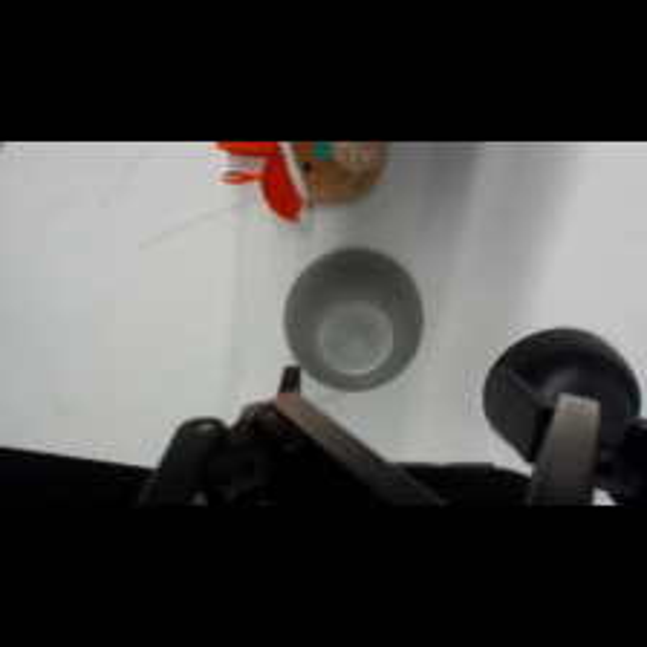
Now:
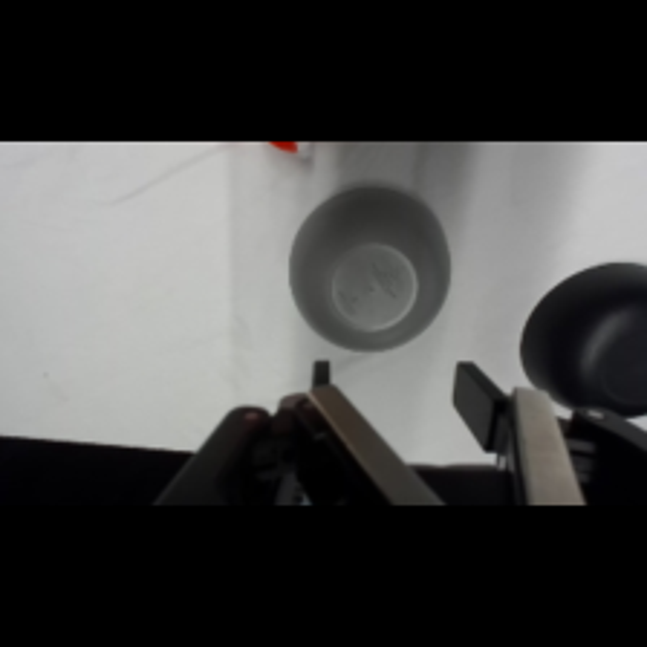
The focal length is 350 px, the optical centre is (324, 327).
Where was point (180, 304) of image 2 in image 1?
[184, 337]
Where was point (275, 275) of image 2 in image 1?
[271, 318]
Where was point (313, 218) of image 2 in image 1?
[308, 273]
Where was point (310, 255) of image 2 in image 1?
[303, 306]
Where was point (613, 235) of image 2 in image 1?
[562, 306]
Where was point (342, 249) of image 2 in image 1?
[330, 303]
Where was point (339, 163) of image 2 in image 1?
[333, 229]
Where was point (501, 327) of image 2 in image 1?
[466, 377]
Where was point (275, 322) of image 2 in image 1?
[268, 358]
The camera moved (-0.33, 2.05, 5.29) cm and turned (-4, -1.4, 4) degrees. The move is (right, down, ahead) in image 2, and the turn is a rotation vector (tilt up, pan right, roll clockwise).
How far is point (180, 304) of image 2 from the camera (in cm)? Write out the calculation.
Match in image 1: (184, 337)
Lens distortion: small
With the camera's turn undone = (184, 337) rotated by (4, 1.4, -4) degrees = (194, 322)
Disparity in y = 322 - 304 = 18 px
Pixels from centre = 322 - 327 = -5 px
Depth = (focal length × move down - pixels from centre × move ahead) / disparity = (350 × 2.05 - (-5) × 5.29) / 18 = (717.5 - (-26.45)) / 18 = 743.95 / 18 = 41.3 cm
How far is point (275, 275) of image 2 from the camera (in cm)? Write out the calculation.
Match in image 1: (271, 318)
Lens distortion: small
With the camera's turn undone = (271, 318) rotated by (4, 1.4, -4) degrees = (278, 297)
Disparity in y = 297 - 275 = 22 px
Pixels from centre = 297 - 327 = -30 px
Depth = (focal length × move down - pixels from centre × move ahead) / disparity = (350 × 2.05 - (-30) × 5.29) / 22 = (717.5 - (-158.7)) / 22 = 876.2 / 22 = 39.8 cm
